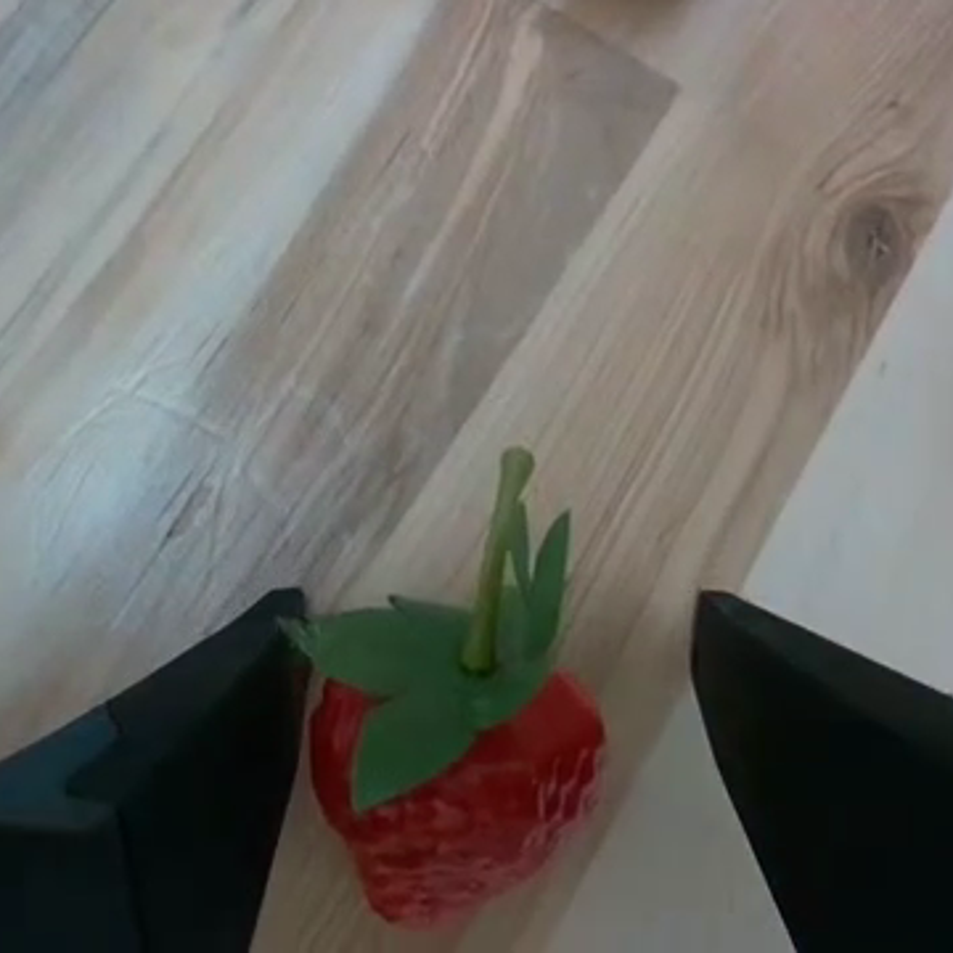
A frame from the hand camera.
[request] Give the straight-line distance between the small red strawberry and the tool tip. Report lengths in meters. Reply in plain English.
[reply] The small red strawberry lies roughly 0.019 m from the fingertips.
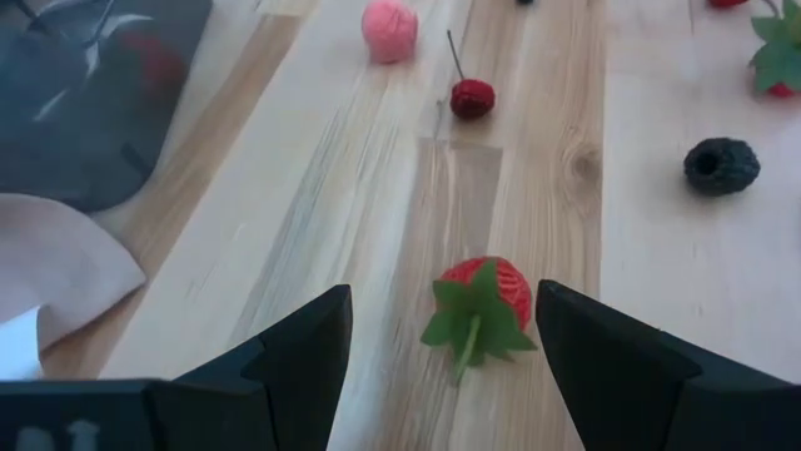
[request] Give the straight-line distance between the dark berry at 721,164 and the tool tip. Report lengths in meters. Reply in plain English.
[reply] The dark berry at 721,164 lies roughly 0.132 m from the fingertips.
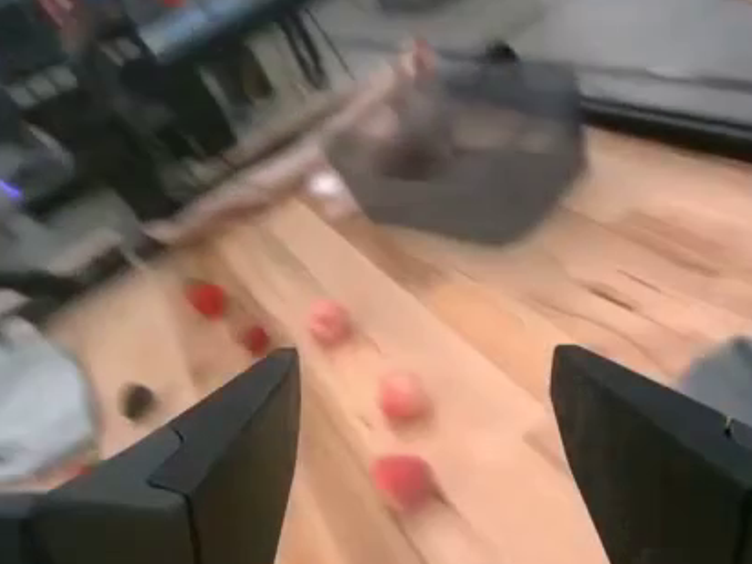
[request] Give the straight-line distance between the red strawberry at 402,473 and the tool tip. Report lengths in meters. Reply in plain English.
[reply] The red strawberry at 402,473 lies roughly 0.204 m from the fingertips.
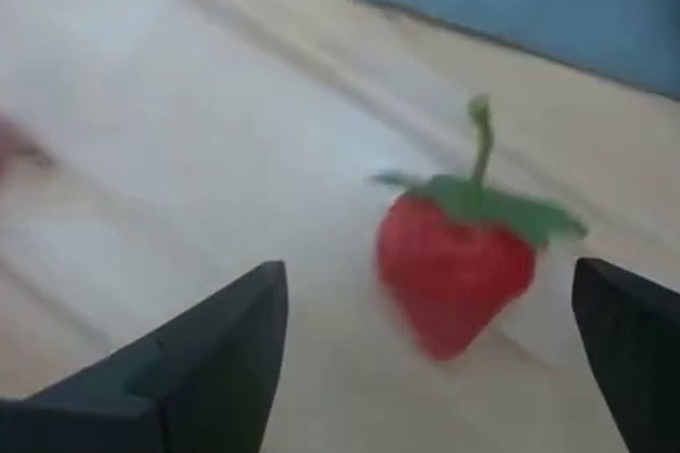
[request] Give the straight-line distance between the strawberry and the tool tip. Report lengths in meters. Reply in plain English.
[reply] The strawberry lies roughly 0.013 m from the fingertips.
